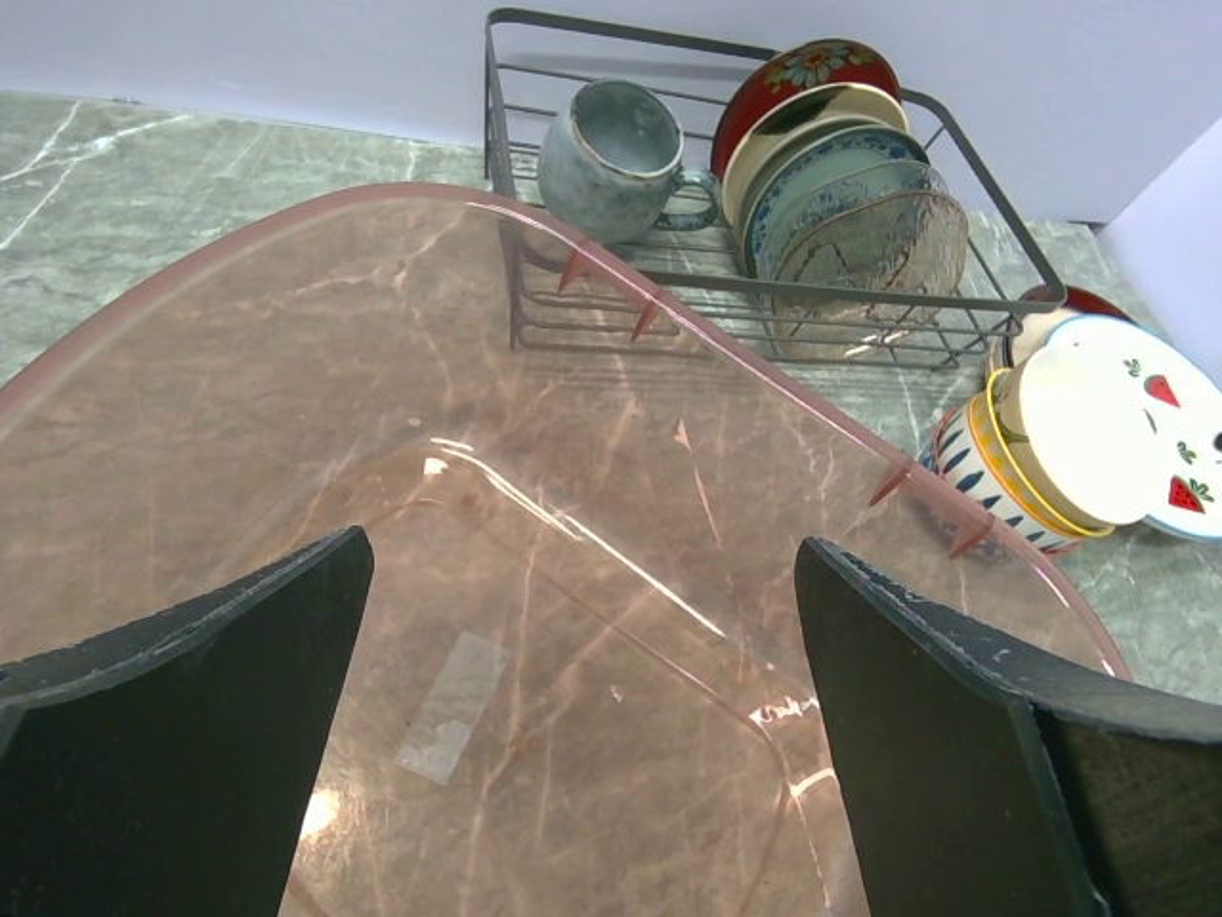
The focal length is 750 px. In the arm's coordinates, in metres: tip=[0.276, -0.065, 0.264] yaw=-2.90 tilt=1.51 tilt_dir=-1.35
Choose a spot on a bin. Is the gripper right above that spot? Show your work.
Bin: pixel (575, 440)
Spot straight below the gripper: (439, 802)
Gap right in the image ≈ 0.046 m
Gap up in the image ≈ 0.185 m
Image right, in the arm's axes = (cos(yaw), sin(yaw)) = (cos(-2.90), sin(-2.90)) = (-0.971, -0.239)
Image up, in the arm's axes = (-sin(yaw), cos(yaw)) = (0.239, -0.971)
Move = gap right × image right + gap up × image up = 0.046 × (-0.971, -0.239) + 0.185 × (0.239, -0.971) = (0.000, -0.191) m
New position = tip + move = (0.276, -0.065) + (0.000, -0.191) = (0.276, -0.256) m
Distance to move = √(0.000² + (-0.191)²) = 0.191 m
Lined up (within 0.02 m)? 0.191 ≥ 0.02, so no
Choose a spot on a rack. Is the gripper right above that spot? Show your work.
Rack: pixel (764, 287)
Spot straight below the gripper: (439, 802)
Gap right in the image ≈ 0.145 m
Gap up in the image ≈ 0.280 m
Image right, in the arm's axes = (cos(yaw), sin(yaw)) = (cos(-2.90), sin(-2.90)) = (-0.971, -0.239)
Image up, in the arm's axes = (-sin(yaw), cos(yaw)) = (0.239, -0.971)
Move = gap right × image right + gap up × image up = 0.145 × (-0.971, -0.239) + 0.280 × (0.239, -0.971) = (-0.074, -0.307) m
New position = tip + move = (0.276, -0.065) + (-0.074, -0.307) = (0.202, -0.372) m
Distance to move = √((-0.074)² + (-0.307)²) = 0.316 m
Lined up (within 0.02 m)? 0.316 ≥ 0.02, so no
